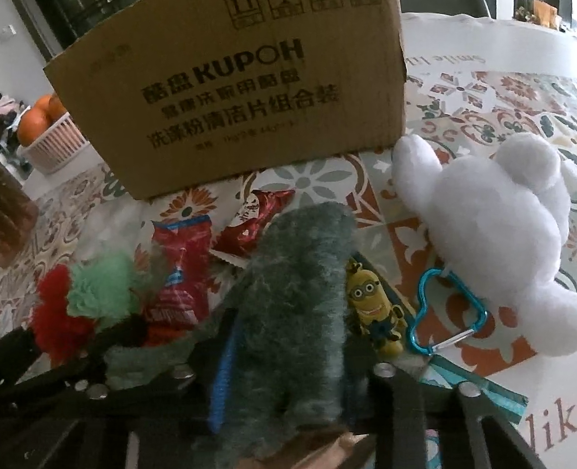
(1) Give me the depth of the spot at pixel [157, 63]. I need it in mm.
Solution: It's 138 mm away.
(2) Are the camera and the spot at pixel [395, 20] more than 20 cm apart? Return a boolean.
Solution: False
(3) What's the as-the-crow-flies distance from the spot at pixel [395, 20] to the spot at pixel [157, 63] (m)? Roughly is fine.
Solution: About 0.14 m, straight-line.
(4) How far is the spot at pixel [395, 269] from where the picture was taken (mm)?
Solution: 151 mm or so.
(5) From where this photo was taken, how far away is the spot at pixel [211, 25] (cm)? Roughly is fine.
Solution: Somewhere near 12 cm.
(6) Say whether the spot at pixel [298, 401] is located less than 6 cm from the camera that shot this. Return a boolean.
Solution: False
